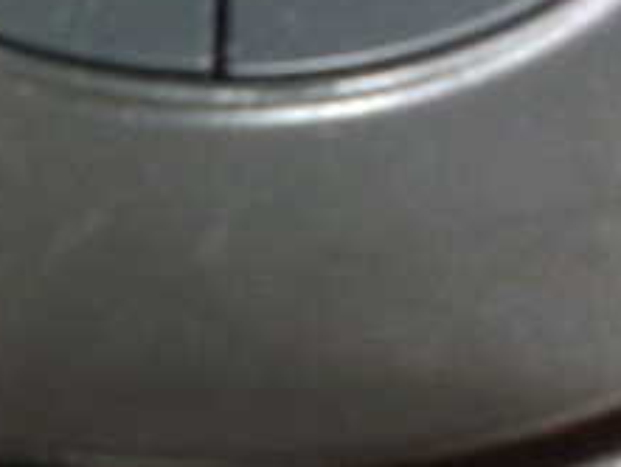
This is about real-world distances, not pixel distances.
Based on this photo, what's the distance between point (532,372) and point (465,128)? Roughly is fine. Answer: 14 mm
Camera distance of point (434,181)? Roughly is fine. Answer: 46 mm
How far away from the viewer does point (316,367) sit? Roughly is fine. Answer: 42 mm
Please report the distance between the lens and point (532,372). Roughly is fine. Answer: 42 mm
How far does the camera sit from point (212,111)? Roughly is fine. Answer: 47 mm
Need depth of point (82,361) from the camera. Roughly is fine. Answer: 41 mm
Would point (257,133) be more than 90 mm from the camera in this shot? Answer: no
